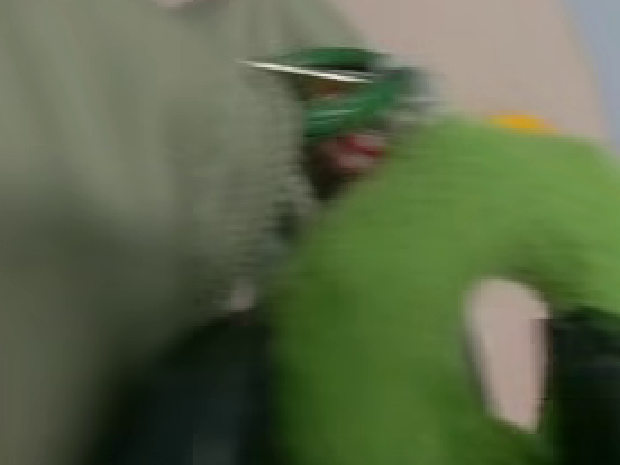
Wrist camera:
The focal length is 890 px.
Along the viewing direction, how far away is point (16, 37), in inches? Approx. 3.7 inches
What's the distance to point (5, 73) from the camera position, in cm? Approx. 9.0 centimetres
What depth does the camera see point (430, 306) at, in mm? Approx. 91 millimetres
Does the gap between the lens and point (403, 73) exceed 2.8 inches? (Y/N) Y
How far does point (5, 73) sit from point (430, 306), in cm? Approx. 4.9 centimetres
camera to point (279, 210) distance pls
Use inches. Approx. 4.3 inches
